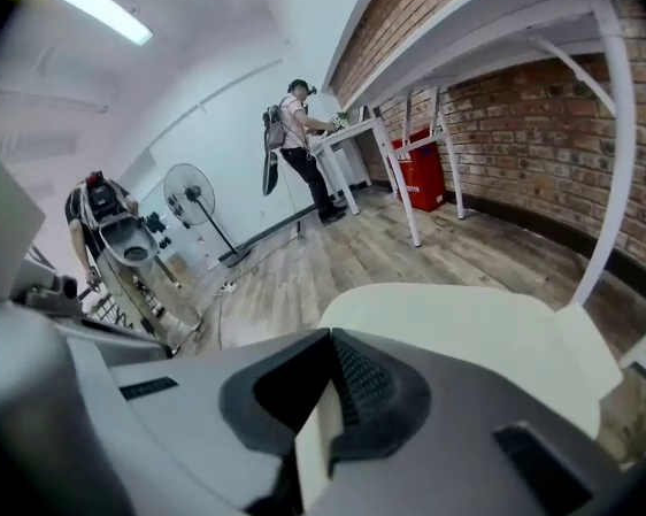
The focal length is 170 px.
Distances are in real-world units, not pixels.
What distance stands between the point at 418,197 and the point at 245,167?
209.3 cm

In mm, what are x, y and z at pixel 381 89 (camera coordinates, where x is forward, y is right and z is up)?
(373, 171, 519)

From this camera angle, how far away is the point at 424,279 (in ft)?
2.187

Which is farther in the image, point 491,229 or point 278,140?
point 278,140

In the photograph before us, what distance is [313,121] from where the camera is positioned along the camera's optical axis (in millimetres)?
1260

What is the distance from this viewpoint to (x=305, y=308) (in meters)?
0.901

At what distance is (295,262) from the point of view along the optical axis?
54.19 inches

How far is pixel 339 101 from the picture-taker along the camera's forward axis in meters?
1.633

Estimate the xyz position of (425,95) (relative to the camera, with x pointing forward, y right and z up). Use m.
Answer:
(0.645, 0.578, 0.926)

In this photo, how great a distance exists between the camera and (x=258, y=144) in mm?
1899

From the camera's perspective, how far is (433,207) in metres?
1.015

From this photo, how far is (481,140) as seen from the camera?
52.7 centimetres

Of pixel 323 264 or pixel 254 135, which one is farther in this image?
pixel 254 135

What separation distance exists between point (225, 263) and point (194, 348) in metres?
1.503

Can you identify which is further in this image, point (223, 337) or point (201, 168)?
point (201, 168)

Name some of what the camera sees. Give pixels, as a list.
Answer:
- lid [473,336]

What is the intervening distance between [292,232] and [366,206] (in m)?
0.907

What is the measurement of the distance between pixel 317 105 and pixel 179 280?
12.256 ft
